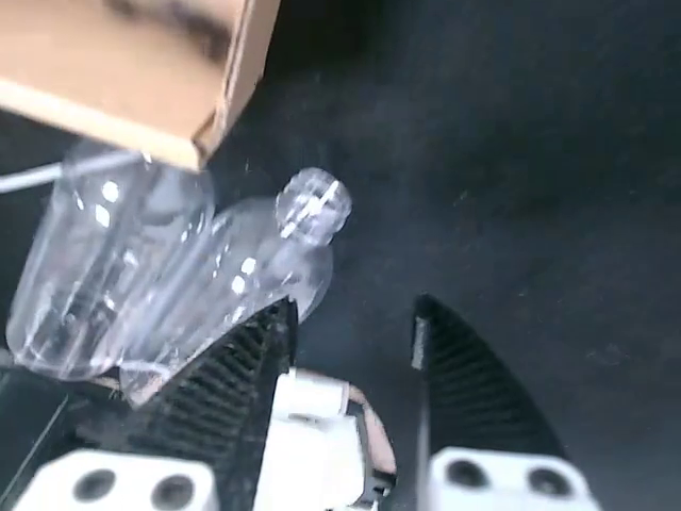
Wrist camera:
The real-world distance between the surface at (202, 294) and the surface at (110, 474) is approximately 10.0 cm.
The surface at (37, 135) has a depth from the camera of 15.0 cm.
Comparing the surface at (110, 474) and the surface at (608, 421), the more distant object is the surface at (608, 421).
The surface at (44, 130) and the surface at (37, 135) are 0.4 cm apart.
The depth at the surface at (202, 294) is 17.4 cm.
The real-world distance between the surface at (292, 190) and the surface at (663, 157) is approximately 10.5 cm.
The surface at (663, 157) is at a depth of 13.4 cm.
